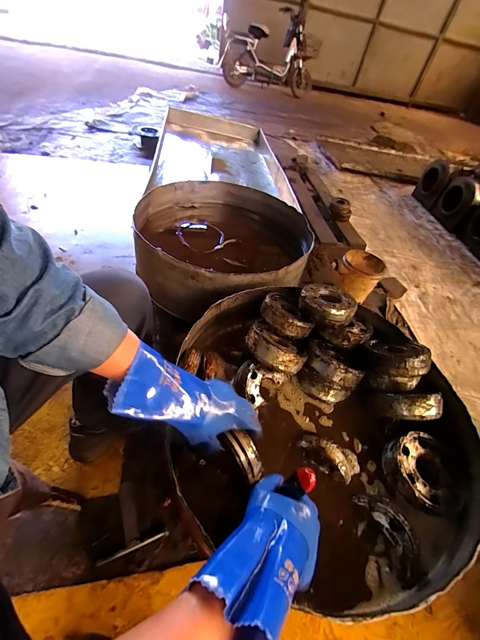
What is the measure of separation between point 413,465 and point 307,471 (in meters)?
0.266

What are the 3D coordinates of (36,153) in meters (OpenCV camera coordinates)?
(-1.167, -0.954, 1.669)

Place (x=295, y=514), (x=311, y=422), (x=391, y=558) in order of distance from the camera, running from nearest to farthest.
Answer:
1. (x=295, y=514)
2. (x=391, y=558)
3. (x=311, y=422)

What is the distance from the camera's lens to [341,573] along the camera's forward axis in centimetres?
39.3

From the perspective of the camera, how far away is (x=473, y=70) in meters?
1.875

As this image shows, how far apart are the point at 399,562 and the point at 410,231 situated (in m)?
1.441

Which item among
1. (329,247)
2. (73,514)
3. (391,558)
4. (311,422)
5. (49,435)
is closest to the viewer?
(391,558)

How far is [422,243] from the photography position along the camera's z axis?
1.412 m

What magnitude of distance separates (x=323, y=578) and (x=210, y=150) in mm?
1945

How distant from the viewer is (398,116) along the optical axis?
224.2 cm

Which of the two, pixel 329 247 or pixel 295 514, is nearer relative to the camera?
pixel 295 514

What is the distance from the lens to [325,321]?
58.7 cm

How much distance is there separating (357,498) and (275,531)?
223 mm

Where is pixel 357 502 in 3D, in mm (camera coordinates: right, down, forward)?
(180, 279, 447)

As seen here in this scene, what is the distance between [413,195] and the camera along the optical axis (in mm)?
1615

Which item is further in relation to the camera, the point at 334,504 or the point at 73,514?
the point at 73,514

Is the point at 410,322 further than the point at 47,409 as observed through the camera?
Yes

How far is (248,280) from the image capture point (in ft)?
2.267

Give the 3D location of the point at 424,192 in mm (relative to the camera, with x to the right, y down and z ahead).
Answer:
(984, -678, 1552)

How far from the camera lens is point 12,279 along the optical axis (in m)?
0.262

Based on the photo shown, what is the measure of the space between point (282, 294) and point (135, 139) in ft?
6.227

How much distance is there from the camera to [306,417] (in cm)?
52.9

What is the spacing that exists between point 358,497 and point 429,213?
5.294 ft
